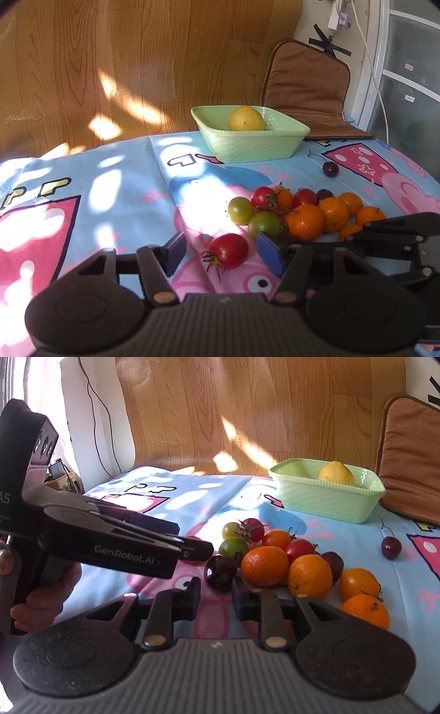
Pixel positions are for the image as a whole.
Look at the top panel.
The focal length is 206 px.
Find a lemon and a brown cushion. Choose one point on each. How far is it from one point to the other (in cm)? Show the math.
Lemon: pixel (245, 118), depth ≈ 33.3 cm
Brown cushion: pixel (305, 90), depth ≈ 49.2 cm
Difference across the image ≈ 24.3 cm
Depth difference = 49.2 - 33.3 = 15.9 cm
Straight-line distance = √(difference across the image² + depth difference²) = √(24.3² + 15.9²) = 29.0 cm
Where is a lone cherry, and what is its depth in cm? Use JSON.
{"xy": [330, 169], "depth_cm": 27.7}
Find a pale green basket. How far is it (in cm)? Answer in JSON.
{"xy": [247, 148], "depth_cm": 27.7}
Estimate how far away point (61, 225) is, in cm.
16.4
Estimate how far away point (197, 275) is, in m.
0.147
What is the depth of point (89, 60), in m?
0.255
